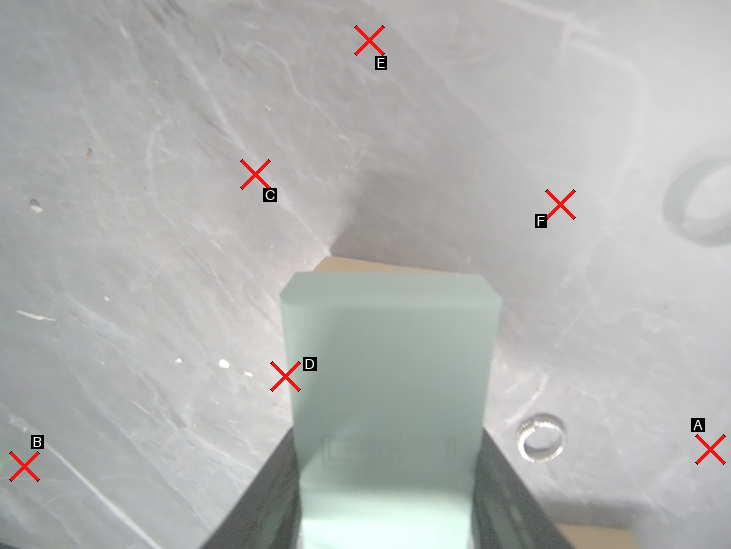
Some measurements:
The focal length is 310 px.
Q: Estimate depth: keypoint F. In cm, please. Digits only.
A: 9.3
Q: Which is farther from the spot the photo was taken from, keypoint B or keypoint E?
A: keypoint B
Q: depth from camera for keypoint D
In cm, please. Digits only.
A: 13.5
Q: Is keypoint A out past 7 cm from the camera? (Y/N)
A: Y.
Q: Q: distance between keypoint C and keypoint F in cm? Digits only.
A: 9.9
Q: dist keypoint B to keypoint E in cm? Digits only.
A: 27.9
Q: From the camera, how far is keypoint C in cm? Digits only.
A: 10.6
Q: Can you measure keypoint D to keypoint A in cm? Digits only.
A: 16.8
